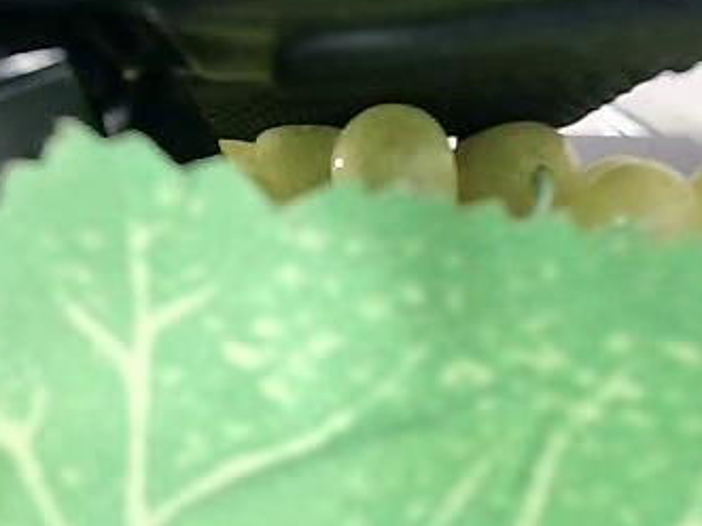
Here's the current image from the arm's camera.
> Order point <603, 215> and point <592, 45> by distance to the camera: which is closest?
point <592, 45>
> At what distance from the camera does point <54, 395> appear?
approximately 0.058 m
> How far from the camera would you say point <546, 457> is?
approximately 0.060 m
